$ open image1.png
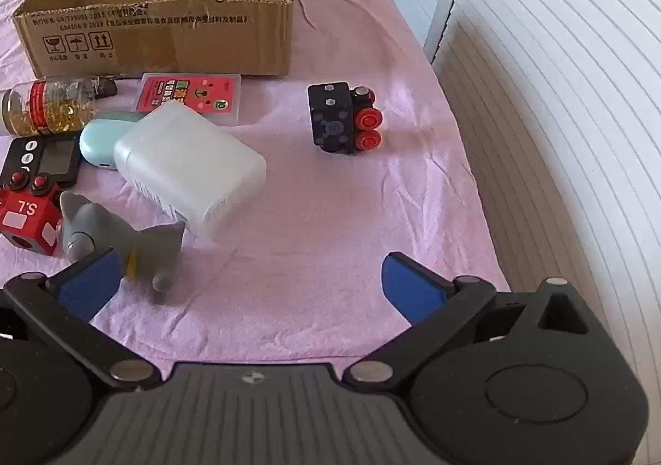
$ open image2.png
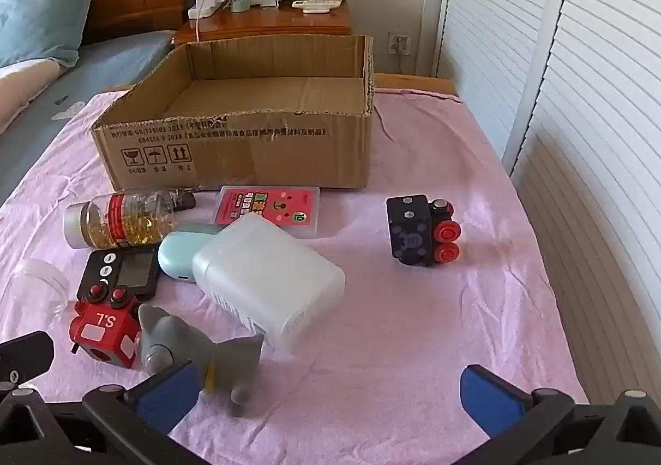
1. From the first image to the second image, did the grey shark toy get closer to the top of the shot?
no
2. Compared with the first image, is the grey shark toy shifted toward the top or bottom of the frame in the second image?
bottom
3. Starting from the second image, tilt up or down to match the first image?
down
